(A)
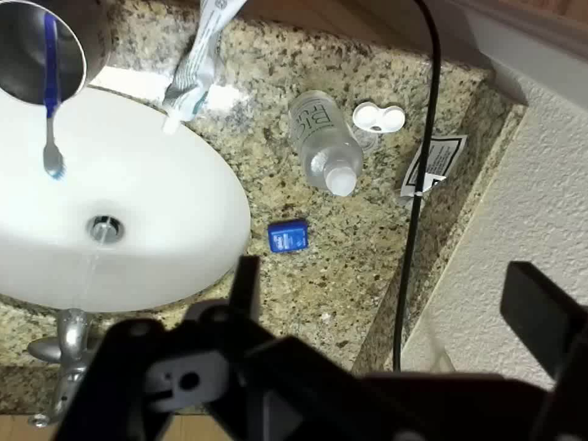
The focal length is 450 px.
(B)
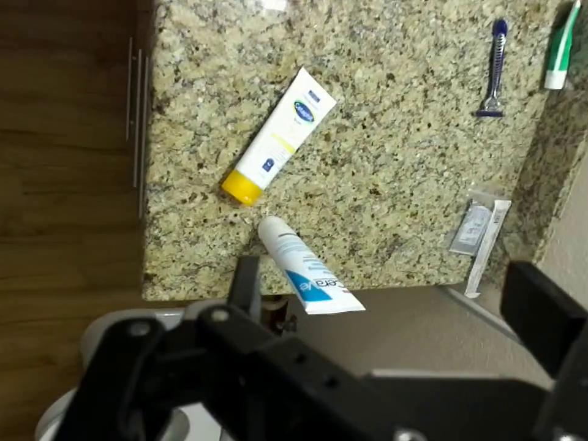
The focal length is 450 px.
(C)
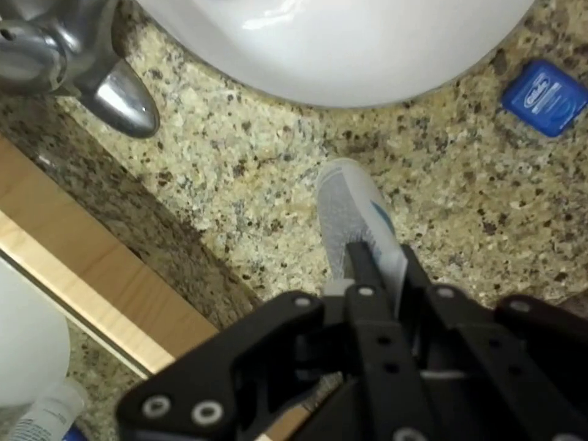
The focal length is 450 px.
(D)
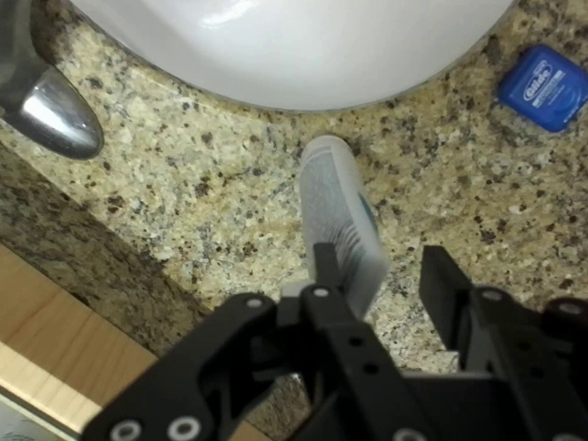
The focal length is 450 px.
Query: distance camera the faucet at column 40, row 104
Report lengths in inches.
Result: Roughly 11.9 inches.
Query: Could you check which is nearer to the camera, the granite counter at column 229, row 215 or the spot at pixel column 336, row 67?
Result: Pretty sure it's the spot at pixel column 336, row 67.
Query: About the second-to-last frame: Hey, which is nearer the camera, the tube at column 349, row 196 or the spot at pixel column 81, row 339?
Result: The nearer one is the tube at column 349, row 196.
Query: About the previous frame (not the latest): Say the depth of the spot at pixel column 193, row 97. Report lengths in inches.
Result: Estimated at 14.6 inches.
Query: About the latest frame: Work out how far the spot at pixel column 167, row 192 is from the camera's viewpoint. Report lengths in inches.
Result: 13.5 inches.
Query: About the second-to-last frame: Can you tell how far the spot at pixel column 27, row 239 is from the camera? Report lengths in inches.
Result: Approximately 11.0 inches.
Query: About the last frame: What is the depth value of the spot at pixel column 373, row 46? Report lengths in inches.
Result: About 11.6 inches.
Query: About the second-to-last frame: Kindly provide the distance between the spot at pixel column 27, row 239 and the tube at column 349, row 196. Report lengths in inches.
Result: 8.2 inches or so.
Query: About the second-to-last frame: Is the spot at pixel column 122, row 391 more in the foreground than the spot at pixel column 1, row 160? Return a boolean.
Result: false
